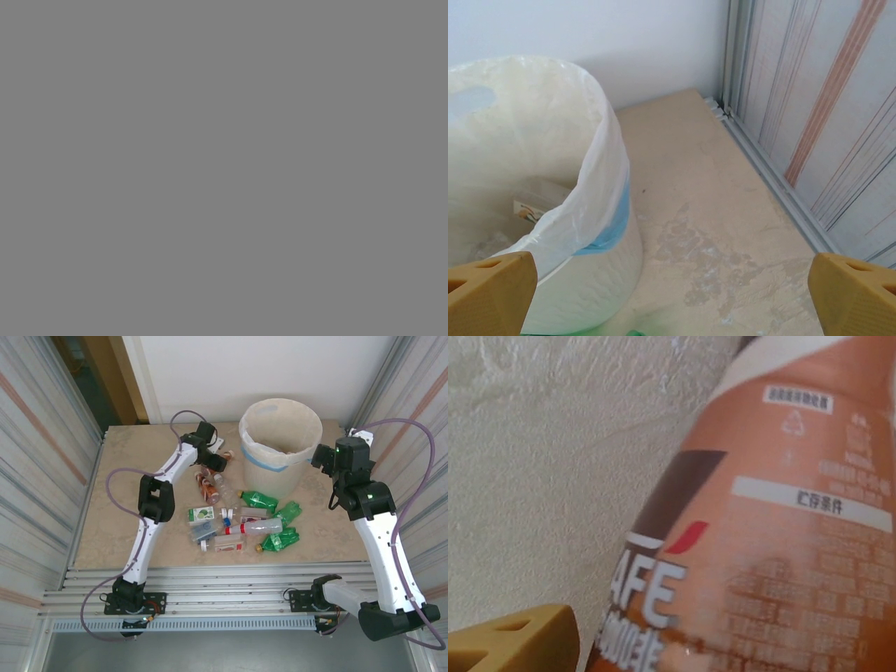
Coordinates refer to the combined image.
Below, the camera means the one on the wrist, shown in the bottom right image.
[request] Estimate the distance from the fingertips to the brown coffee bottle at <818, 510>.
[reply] 4.1 centimeters
